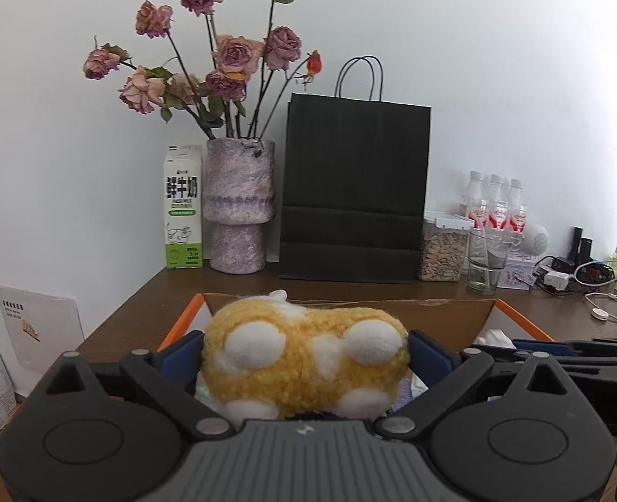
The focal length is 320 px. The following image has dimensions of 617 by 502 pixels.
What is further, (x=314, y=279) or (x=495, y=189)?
(x=495, y=189)

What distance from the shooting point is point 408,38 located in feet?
1.839

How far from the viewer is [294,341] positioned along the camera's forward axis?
12.3cm

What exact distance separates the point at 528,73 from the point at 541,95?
6.8cm

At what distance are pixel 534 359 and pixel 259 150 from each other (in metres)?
0.501

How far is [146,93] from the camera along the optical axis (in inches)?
15.11

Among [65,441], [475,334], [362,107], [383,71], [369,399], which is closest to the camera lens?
[65,441]

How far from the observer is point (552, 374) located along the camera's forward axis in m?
0.070

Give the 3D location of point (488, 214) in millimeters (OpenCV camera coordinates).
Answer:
(395, -81, 616)

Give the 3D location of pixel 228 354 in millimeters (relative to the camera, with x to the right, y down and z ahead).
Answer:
(-31, 40, 118)

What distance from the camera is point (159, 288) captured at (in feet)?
1.573

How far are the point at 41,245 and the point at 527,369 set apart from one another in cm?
100.1

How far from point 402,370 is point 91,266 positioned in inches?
31.84

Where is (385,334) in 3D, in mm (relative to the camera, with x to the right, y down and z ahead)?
(31, 34, 123)

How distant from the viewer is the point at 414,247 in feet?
1.830

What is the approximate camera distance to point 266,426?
0.191ft

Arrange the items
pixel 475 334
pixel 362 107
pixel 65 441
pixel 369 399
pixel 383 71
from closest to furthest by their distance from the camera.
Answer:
pixel 65 441, pixel 369 399, pixel 475 334, pixel 362 107, pixel 383 71

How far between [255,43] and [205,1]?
0.105 m

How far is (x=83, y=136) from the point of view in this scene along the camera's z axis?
1.944ft

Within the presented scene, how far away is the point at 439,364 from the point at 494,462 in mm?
63

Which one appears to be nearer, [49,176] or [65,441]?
[65,441]

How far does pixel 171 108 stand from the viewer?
44.8 centimetres

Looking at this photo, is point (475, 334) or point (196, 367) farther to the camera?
point (475, 334)
